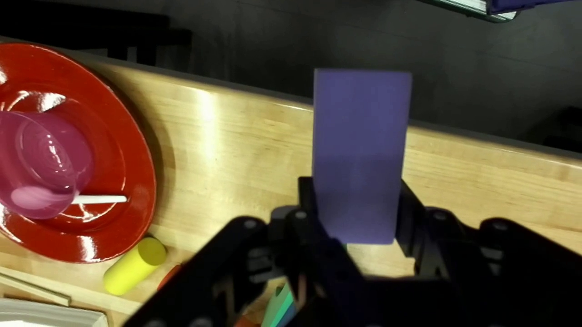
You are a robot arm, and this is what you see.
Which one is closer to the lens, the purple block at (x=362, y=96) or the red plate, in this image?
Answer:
purple block
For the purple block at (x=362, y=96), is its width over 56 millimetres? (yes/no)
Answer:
no
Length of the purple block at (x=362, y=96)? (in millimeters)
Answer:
73
